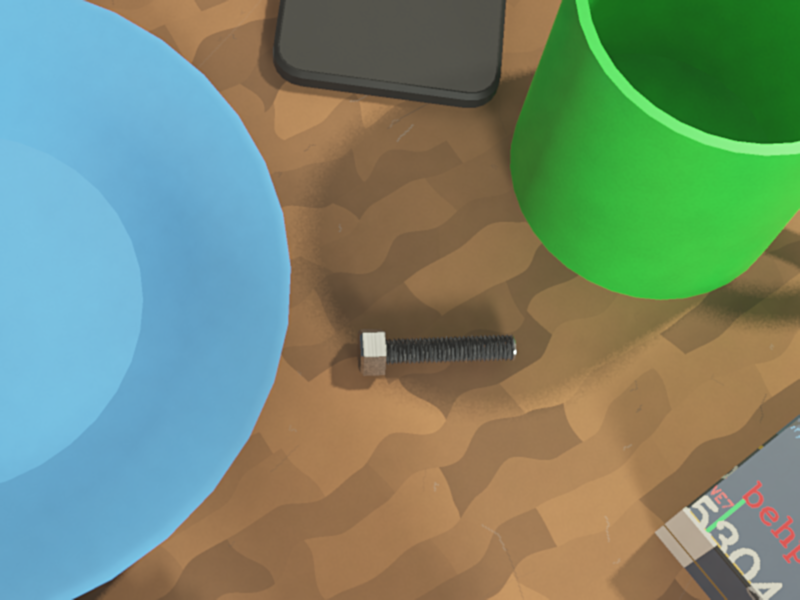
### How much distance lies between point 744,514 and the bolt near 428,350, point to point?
Roughly 3.9 in.

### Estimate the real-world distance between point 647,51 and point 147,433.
Roughly 8.1 in.

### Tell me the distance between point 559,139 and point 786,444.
Roughly 4.1 in.

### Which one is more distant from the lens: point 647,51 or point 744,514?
Point 647,51.

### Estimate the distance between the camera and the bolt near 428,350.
Roughly 15.8 in.

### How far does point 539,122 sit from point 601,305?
Roughly 2.5 in.

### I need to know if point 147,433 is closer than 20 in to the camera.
Yes.

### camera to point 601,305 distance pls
Roughly 16.6 in.

